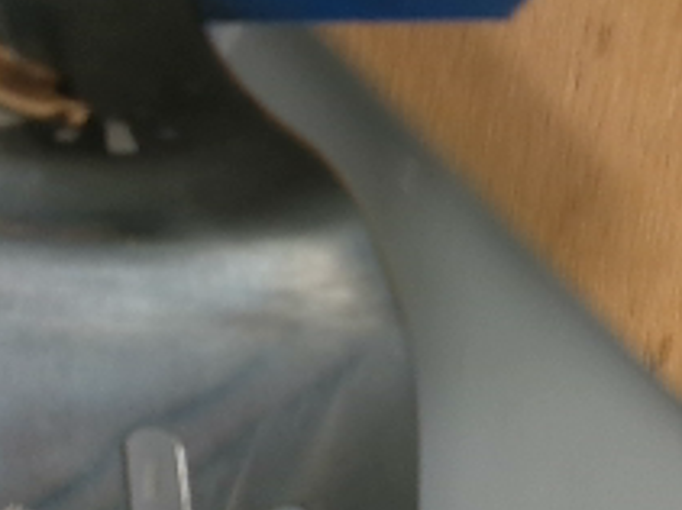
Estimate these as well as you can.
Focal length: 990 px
Prompt: The spot at pixel (583, 485) and the spot at pixel (344, 88): which of them is farther from the lens?
Response: the spot at pixel (583, 485)

Prompt: Say which is nearer to the lens: the spot at pixel (311, 66) or the spot at pixel (509, 388).
Response: the spot at pixel (311, 66)

Prompt: What is the direct line distance between the spot at pixel (609, 62) and the spot at pixel (509, 388)?
Response: 29.4 centimeters

Prompt: The spot at pixel (609, 62) and the spot at pixel (431, 505): which of them is farther from the lens?
Response: the spot at pixel (609, 62)

Prompt: i need the depth for the spot at pixel (328, 50)
Response: 14.5 centimeters

Prompt: How far is it from the spot at pixel (431, 505) over to the spot at pixel (311, 66)?
Response: 7.9 centimeters

